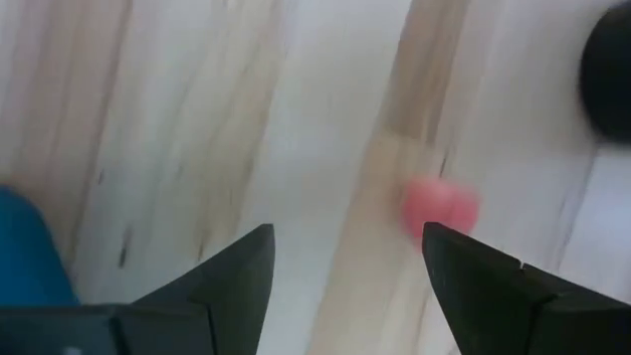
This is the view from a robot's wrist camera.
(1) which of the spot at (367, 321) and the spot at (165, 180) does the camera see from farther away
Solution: The spot at (367, 321).
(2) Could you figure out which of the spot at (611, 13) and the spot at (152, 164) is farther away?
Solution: The spot at (611, 13).
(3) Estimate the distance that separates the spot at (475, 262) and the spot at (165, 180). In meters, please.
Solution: 0.104 metres.
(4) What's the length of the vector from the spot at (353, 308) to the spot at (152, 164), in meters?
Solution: 0.104 metres.
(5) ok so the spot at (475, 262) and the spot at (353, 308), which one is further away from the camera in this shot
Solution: The spot at (353, 308).
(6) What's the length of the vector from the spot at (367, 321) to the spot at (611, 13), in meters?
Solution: 0.183 metres.
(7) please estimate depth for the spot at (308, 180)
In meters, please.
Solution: 0.133 metres.
